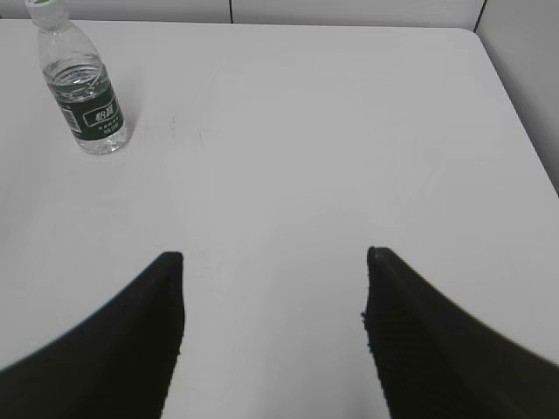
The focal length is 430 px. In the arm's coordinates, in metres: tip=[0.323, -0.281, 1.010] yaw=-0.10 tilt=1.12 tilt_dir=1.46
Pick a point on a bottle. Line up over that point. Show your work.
Bottle: at (86, 97)
Where the gripper would land: below the picture
Gap right in the picture ≈ -0.177 m
Gap up in the picture ≈ 0.289 m
Picture right, in the arm's axes = (cos(yaw), sin(yaw)) = (cos(-0.10), sin(-0.10)) = (0.995, -0.100)
Picture up, in the arm's axes = (-sin(yaw), cos(yaw)) = (0.100, 0.995)
Move = gap right × picture right + gap up × picture up = -0.177 × (0.995, -0.100) + 0.289 × (0.100, 0.995) = (-0.147, 0.305) m
Target = tip + move = (0.323, -0.281) + (-0.147, 0.305) = (0.176, 0.024) m
Distance to move = √((-0.147)² + 0.305²) = 0.339 m
Lined up before the move (within 0.02 m)? 0.339 ≥ 0.02, so no
